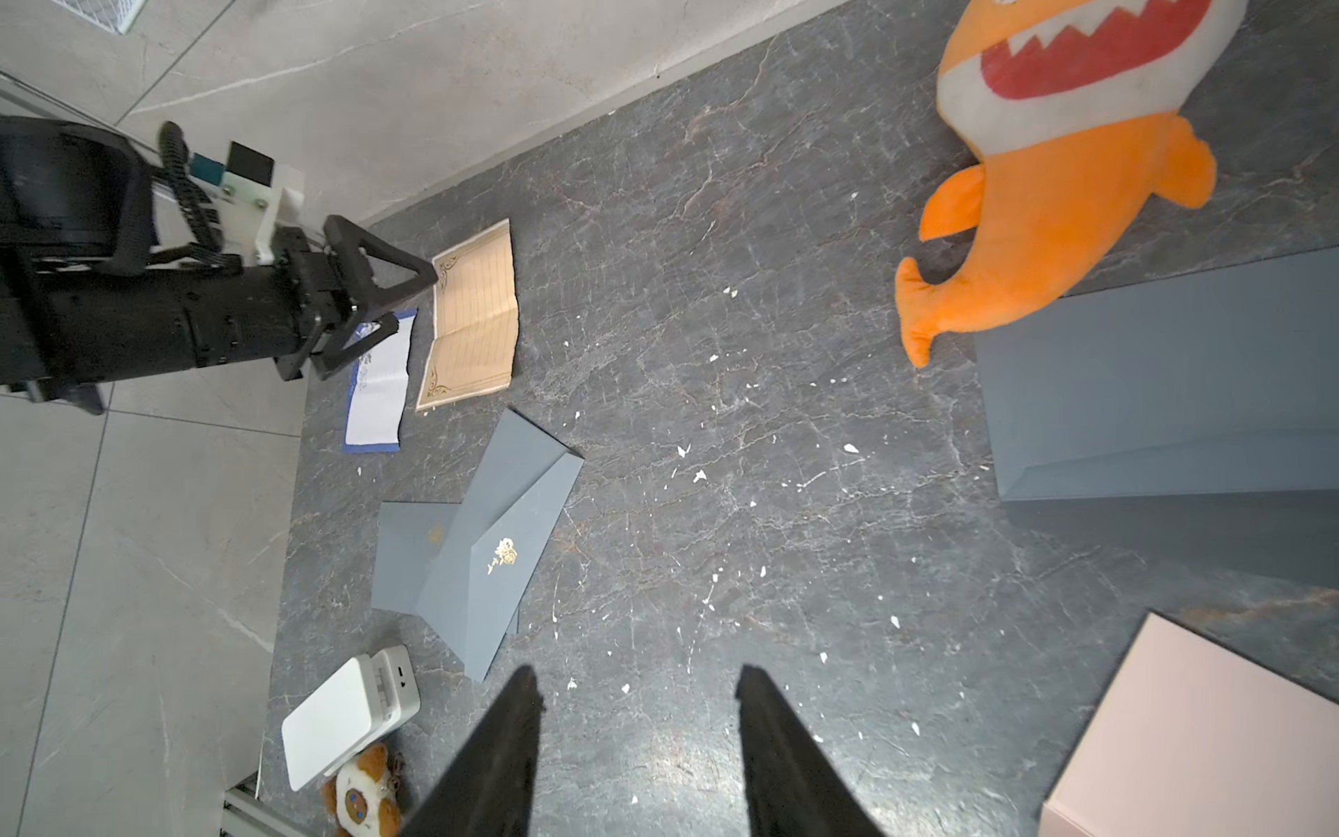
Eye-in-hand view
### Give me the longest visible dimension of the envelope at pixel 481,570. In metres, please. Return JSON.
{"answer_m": 0.216}

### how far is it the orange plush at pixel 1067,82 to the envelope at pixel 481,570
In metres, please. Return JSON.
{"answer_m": 0.520}

